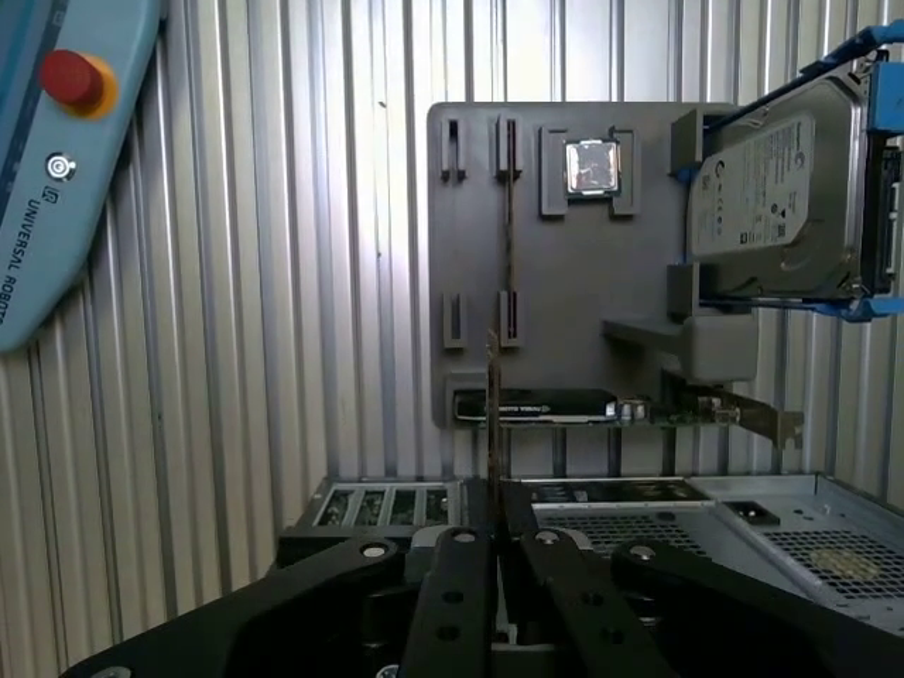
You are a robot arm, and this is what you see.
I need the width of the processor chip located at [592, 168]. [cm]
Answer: about 3 centimetres
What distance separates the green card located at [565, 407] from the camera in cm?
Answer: about 31 centimetres
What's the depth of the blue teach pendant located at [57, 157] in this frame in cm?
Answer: about 33 centimetres
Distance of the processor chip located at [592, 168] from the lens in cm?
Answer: about 35 centimetres
